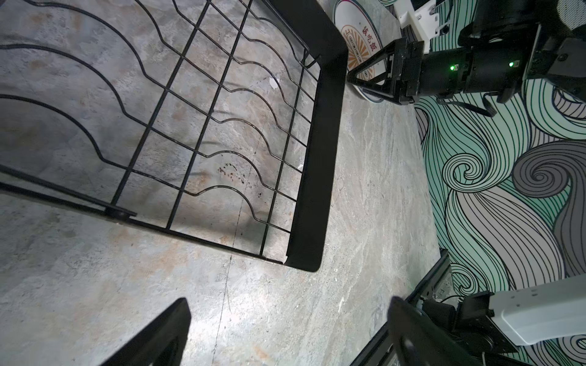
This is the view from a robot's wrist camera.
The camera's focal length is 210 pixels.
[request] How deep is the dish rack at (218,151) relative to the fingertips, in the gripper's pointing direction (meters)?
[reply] 0.127 metres.
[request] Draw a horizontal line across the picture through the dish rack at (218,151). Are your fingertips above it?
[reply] No.
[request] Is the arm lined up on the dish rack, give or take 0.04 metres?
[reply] No.
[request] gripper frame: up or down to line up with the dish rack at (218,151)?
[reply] Up.
